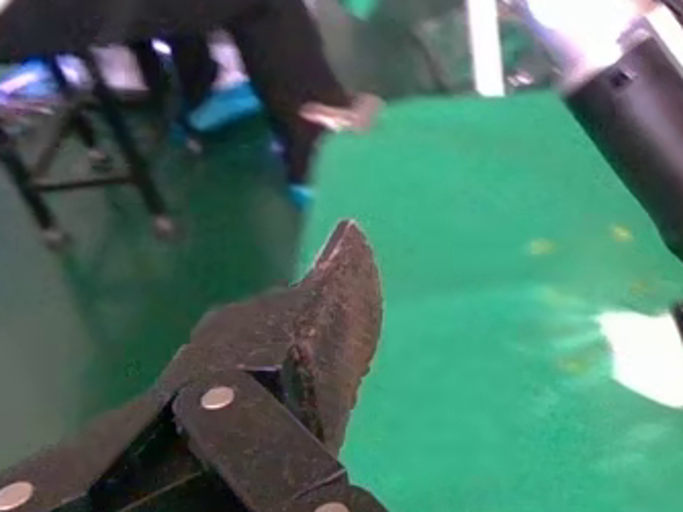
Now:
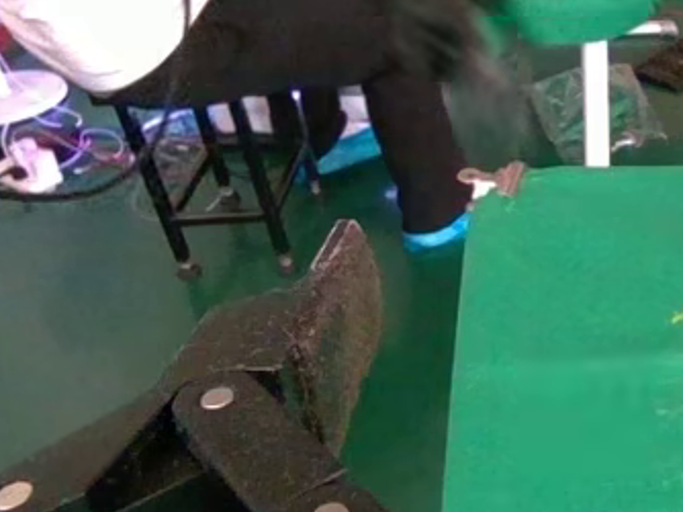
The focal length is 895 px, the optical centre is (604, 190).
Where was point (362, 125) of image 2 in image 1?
[238, 75]
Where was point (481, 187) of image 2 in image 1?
[332, 124]
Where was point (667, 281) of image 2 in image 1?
[527, 211]
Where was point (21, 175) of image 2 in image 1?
out of view
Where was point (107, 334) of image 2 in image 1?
out of view
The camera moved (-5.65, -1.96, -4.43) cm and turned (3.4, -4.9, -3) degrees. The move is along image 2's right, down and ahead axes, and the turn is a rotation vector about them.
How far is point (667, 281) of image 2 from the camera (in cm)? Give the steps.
In image 1: (527, 211)
Lens distortion: small
Corrected for the turn = (527, 211) rotated by (-3.4, 4.9, 3) degrees = (601, 262)
Disparity in x = 601 − 667 = -66 px
Pixels from centre = 601 − 604 = -3 px
Depth = (focal length × move right − pixels from centre × move ahead) ÷ disparity = (895 × (-5.65) − (-3) × (-4.43)) ÷ (-66) = (-5056.75 − 13.29) ÷ (-66) = -5070.04 ÷ (-66) = 76.8 cm
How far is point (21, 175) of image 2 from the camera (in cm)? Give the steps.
In image 1: out of view, so can't triangulate
Depth ≈ 208.8 cm
